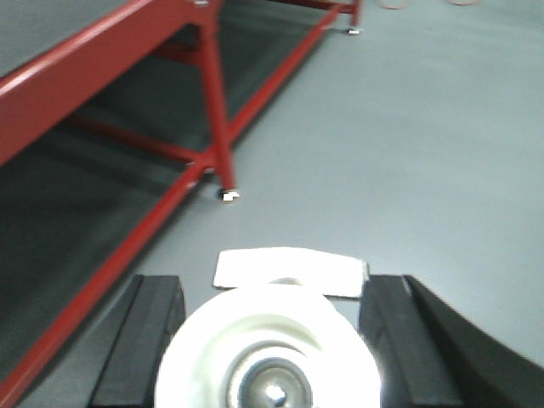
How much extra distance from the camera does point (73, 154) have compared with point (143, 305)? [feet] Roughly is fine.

5

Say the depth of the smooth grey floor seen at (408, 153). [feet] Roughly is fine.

5

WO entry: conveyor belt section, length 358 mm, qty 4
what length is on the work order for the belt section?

358 mm

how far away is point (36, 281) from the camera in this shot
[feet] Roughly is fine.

4

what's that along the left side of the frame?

It's a red-framed table or bench with a grey top.

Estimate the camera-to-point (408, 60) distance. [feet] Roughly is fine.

7

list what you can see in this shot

A red metal frame with a grey top, a grey floor, a round white object with a metal centre, a flat white piece behind it, and black gripper fingers.

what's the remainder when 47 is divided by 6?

The remainder is 5, since 6 times 7 is 42.

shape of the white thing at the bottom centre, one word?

Round

